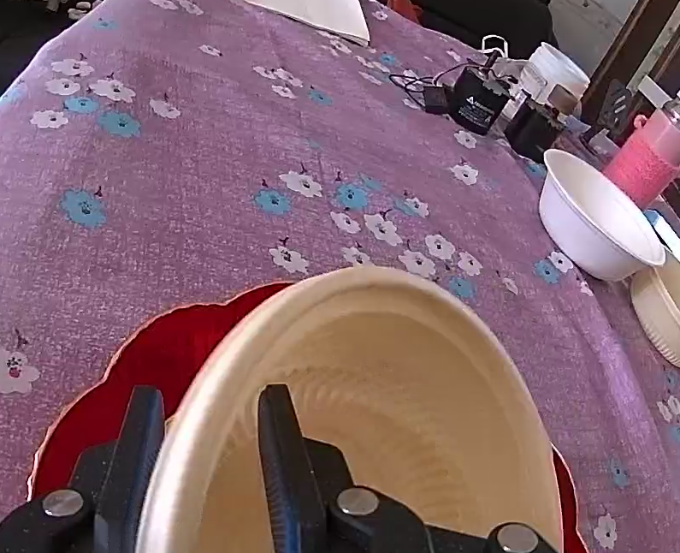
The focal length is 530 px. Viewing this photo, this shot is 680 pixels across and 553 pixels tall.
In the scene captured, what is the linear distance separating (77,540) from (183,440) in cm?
2.4

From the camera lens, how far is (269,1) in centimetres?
54.6

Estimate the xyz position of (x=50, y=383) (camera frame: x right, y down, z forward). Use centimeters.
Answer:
(-10.0, 3.9, 16.3)

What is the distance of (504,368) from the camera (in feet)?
0.512

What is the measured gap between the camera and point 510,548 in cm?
7.0

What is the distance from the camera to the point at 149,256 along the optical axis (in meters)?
0.226

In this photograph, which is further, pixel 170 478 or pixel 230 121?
pixel 230 121

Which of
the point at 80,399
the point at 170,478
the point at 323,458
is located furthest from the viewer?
the point at 80,399

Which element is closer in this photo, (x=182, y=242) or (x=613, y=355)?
(x=182, y=242)

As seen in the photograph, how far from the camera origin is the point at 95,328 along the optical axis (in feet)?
0.613

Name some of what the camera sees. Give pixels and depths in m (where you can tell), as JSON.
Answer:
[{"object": "white bowl", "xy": [596, 218]}, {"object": "purple flowered tablecloth", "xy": [182, 167], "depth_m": 0.279}, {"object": "cream bowl", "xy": [370, 458], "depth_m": 0.150}]

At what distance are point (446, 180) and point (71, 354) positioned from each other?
33.5cm

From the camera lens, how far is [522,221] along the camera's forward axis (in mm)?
442

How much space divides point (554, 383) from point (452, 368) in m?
0.210

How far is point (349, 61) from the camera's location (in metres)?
0.523

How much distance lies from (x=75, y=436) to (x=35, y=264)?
0.099 metres

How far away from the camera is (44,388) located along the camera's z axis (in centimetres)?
16.1

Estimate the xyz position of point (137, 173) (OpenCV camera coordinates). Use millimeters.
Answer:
(-104, -54, 254)
